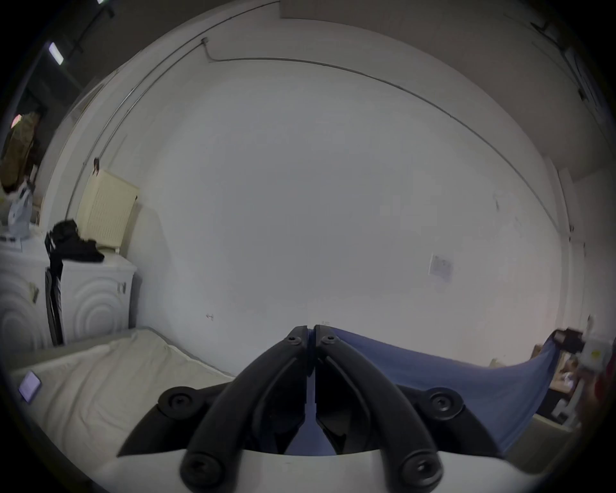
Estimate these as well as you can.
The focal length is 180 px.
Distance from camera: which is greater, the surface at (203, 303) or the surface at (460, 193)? the surface at (460, 193)
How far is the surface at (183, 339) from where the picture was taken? approximately 89.5 centimeters
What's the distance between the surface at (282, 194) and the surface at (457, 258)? approximately 127.5 centimeters
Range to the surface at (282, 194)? approximately 102.6 centimeters
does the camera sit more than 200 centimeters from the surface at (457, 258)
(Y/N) N
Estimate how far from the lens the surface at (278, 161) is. approximately 105.2 centimeters
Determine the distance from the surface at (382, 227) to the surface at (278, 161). approximately 75.1 centimeters
